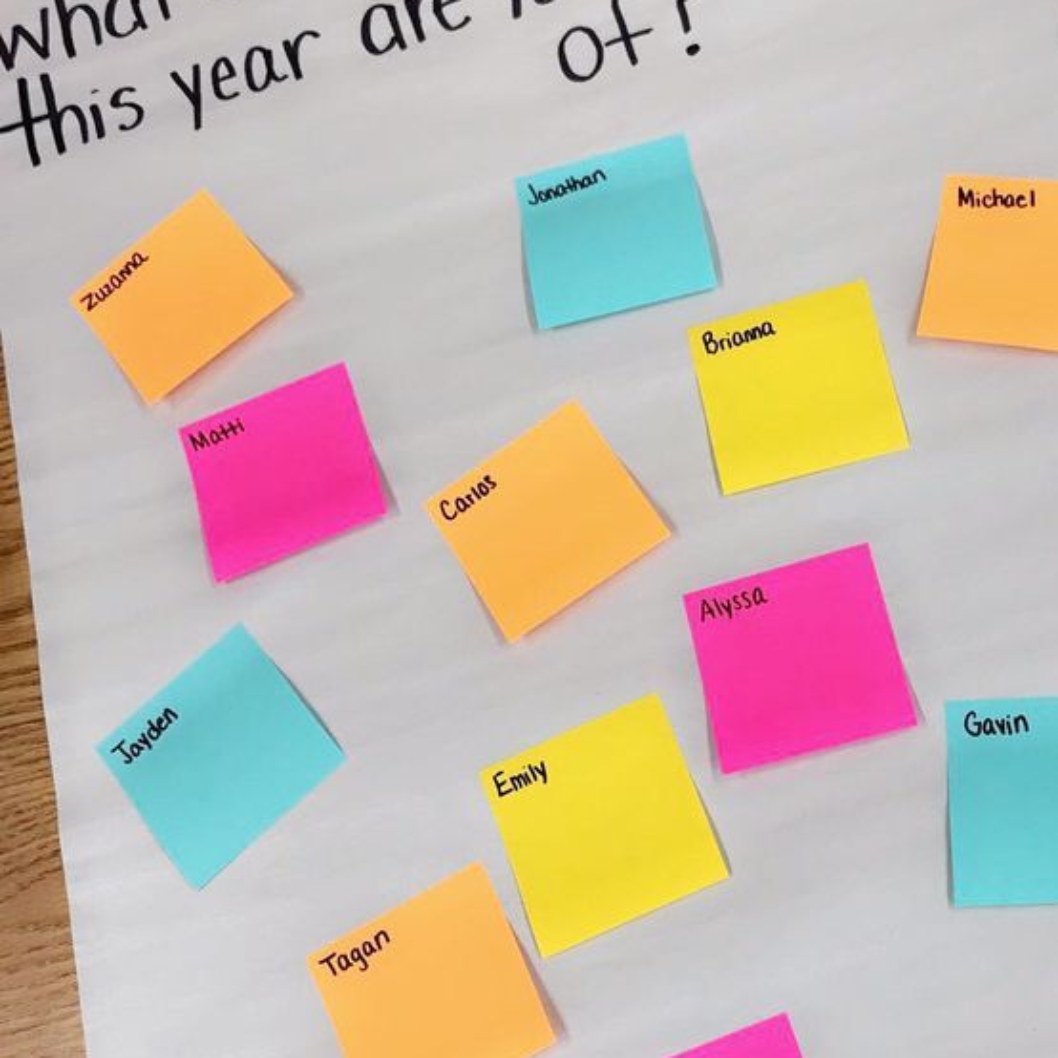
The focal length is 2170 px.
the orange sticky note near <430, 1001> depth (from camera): 0.805 m
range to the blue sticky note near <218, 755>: 0.857 m
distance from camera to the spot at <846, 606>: 0.822 m
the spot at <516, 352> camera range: 0.896 m
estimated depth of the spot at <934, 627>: 0.816 m
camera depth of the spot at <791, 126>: 0.899 m
